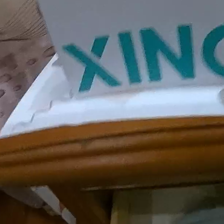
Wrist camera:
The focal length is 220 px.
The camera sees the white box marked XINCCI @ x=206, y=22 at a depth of 11.2 cm.
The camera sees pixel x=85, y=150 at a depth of 12.8 cm.
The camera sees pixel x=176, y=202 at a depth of 29.8 cm.
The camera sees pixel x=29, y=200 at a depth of 59.9 cm.
